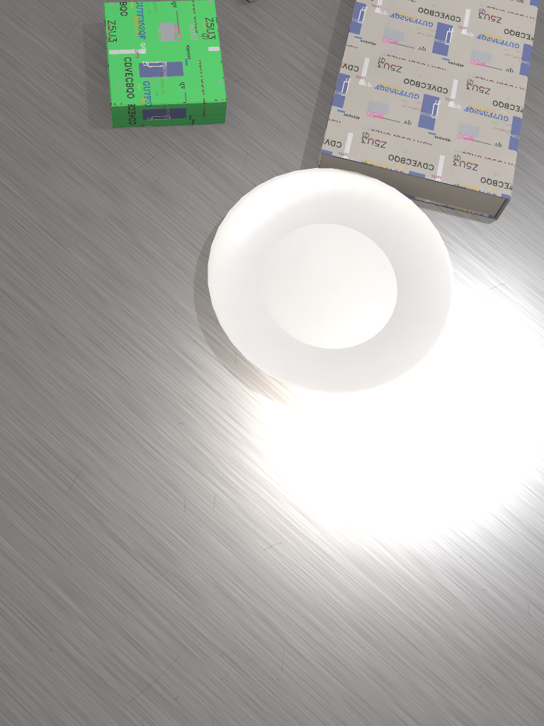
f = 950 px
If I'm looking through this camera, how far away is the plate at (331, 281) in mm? Roughly 610 mm
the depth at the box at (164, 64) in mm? Roughly 629 mm
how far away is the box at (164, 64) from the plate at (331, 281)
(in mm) Roughly 183 mm
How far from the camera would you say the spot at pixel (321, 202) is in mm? Roughly 623 mm
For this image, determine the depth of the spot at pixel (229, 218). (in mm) Roughly 605 mm
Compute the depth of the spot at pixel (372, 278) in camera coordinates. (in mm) Roughly 614 mm
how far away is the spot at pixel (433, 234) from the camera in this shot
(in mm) Roughly 617 mm
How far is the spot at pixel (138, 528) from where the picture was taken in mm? Roughly 547 mm
